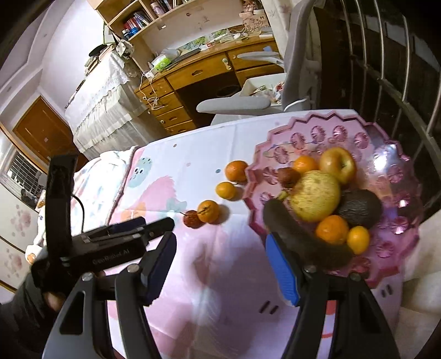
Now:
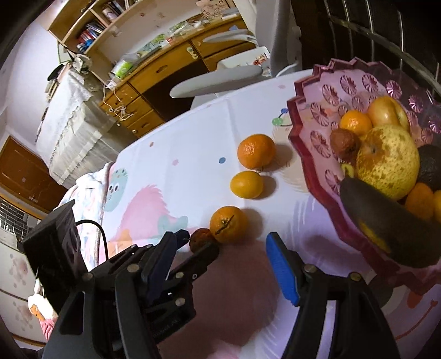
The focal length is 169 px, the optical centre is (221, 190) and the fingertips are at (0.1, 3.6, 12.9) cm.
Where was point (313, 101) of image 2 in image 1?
[279, 145]
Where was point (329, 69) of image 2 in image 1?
[304, 120]
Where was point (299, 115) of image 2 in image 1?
[260, 155]
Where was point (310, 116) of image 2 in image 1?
[271, 156]
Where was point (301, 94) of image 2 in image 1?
[269, 140]
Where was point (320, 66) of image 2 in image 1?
[296, 118]
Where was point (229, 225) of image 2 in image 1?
[207, 210]
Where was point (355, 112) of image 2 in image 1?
[306, 157]
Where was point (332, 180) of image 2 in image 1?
[267, 199]
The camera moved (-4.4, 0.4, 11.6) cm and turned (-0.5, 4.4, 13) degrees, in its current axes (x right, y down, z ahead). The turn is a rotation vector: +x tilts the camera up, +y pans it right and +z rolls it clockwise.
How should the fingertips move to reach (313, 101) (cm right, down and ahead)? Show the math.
Match in image 1: (279, 145)
Lens distortion: too large to triangulate
Depth by eye ≈ 14.2 cm
Right of the camera ≈ 9.8 cm
Down from the camera ≈ -9.5 cm
Offset = (right, down, depth) - fingertips = (9.8, -9.5, 14.2) - (0.1, 3.6, 12.9) = (9.7, -13.1, 1.3) cm
Would closing now pinch that exact spot? no
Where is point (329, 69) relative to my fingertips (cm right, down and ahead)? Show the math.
Match in image 1: (304, 120)
Lens distortion: too large to triangulate
Depth by eye ≈ 13.7 cm
Right of the camera ≈ 13.6 cm
Down from the camera ≈ -15.2 cm
Offset = (right, down, depth) - fingertips = (13.6, -15.2, 13.7) - (0.1, 3.6, 12.9) = (13.5, -18.8, 0.8) cm
Would closing now pinch that exact spot? no
